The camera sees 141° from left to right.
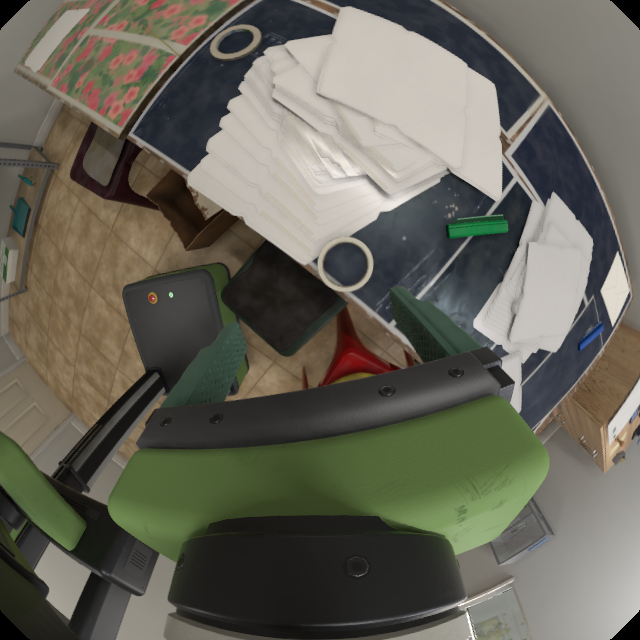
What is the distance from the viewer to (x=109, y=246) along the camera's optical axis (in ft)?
3.588

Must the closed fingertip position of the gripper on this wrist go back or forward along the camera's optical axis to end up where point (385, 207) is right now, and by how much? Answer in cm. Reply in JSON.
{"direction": "forward", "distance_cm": 21.6}

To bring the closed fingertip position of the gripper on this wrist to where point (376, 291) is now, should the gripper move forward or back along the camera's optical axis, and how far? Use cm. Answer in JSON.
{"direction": "forward", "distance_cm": 26.7}

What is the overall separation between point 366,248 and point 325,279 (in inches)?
3.44

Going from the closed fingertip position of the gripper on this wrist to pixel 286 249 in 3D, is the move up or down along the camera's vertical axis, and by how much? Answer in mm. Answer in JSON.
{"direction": "up", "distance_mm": 119}

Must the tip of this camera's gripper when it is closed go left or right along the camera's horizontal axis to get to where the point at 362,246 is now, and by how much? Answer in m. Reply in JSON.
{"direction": "right", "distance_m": 0.075}

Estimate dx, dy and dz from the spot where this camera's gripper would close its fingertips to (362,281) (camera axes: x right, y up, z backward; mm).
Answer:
(77, 66, -255)

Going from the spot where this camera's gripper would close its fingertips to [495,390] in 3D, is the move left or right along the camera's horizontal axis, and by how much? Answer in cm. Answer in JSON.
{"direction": "right", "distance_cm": 4.9}

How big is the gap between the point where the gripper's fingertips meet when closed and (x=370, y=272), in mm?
277

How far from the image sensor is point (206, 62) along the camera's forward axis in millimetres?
295

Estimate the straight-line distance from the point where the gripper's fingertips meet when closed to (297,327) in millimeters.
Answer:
571

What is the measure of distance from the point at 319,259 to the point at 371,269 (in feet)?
0.296

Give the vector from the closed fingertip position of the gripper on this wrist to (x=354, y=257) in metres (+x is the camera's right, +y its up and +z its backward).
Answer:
(0.062, 0.106, -0.247)

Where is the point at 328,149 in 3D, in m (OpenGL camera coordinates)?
(0.014, 0.274, -0.357)

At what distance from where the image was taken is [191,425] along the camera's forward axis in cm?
6.9

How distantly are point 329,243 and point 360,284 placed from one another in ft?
0.290

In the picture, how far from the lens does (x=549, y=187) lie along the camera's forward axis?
1.197 ft

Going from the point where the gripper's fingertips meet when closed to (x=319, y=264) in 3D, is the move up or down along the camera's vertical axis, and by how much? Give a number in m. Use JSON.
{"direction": "up", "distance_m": 0.093}

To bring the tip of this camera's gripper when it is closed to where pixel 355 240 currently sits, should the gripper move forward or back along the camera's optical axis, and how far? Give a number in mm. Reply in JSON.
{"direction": "forward", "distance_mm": 231}

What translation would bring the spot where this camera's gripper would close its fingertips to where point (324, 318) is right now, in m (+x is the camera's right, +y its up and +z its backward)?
(0.017, 0.004, -0.581)
